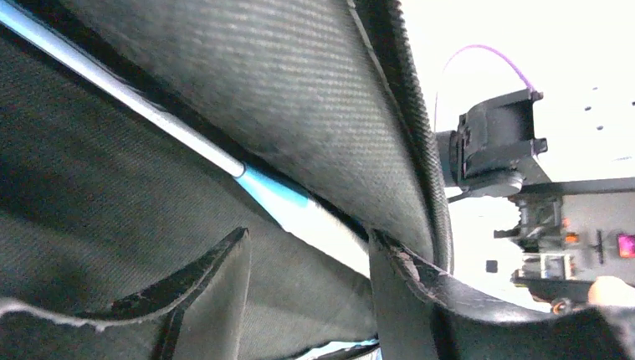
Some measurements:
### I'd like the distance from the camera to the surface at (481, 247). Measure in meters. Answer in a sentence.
From where the picture was taken, the surface at (481, 247) is about 0.726 m away.

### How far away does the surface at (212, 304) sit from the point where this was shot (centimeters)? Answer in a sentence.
The range from the camera to the surface at (212, 304) is 9.1 cm.

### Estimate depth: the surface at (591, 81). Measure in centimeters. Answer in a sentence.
The estimated depth of the surface at (591, 81) from the camera is 28.9 cm.

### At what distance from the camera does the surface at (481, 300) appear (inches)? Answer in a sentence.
The camera is separated from the surface at (481, 300) by 2.9 in.

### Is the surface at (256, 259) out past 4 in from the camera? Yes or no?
yes

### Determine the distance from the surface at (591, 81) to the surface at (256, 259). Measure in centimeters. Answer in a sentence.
The actual distance between the surface at (591, 81) and the surface at (256, 259) is close to 29.3 cm.

